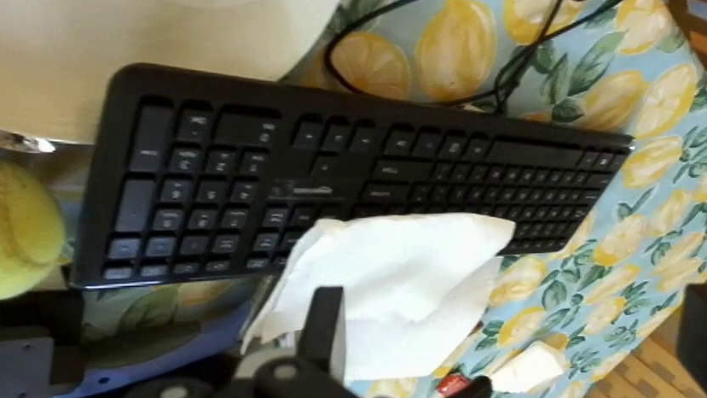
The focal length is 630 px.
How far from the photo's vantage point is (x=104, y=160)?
302mm

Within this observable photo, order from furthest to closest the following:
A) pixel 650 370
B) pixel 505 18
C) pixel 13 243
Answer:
1. pixel 650 370
2. pixel 505 18
3. pixel 13 243

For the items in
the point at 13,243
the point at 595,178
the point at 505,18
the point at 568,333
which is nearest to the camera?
the point at 13,243

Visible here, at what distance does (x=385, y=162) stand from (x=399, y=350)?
0.256 m

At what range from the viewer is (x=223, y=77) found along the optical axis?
0.305 metres

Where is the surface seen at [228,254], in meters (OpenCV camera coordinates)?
(-0.075, 0.034, 0.384)

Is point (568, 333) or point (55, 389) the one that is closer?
point (55, 389)

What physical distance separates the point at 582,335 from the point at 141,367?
631mm

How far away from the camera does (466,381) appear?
74.0 centimetres

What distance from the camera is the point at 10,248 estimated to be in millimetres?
276

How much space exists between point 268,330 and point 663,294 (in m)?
0.672

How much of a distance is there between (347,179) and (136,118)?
136 millimetres

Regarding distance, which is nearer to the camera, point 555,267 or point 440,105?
point 440,105

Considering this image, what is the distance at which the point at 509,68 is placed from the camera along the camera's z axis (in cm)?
44.4

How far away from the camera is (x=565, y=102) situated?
0.496m

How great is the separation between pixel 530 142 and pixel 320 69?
17.7 cm

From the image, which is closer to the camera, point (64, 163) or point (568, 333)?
point (64, 163)

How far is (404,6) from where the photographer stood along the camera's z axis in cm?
37.2

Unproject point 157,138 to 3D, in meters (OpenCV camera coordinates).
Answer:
(-0.091, -0.028, 0.303)

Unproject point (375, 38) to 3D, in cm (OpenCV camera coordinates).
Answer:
(1.4, -9.5, 37.7)

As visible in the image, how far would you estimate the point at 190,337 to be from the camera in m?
0.425

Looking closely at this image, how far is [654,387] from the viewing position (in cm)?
107.0

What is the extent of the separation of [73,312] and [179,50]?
0.567ft
